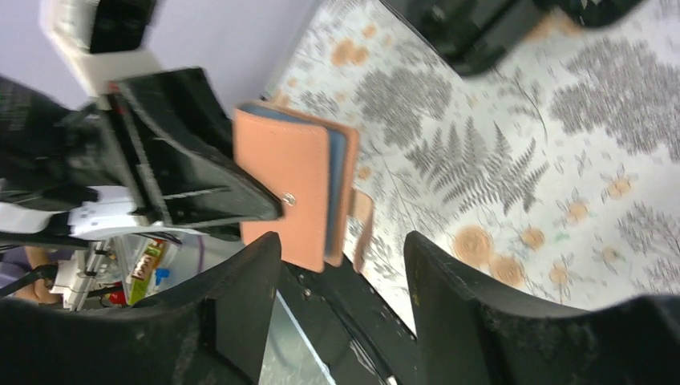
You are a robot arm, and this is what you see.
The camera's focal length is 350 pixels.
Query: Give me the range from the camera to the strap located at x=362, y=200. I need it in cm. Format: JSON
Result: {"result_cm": 22.6}
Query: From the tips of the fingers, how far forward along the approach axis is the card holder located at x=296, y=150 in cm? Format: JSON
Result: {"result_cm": 6.4}
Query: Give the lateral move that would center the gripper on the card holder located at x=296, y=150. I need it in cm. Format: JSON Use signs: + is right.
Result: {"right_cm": -2.6}
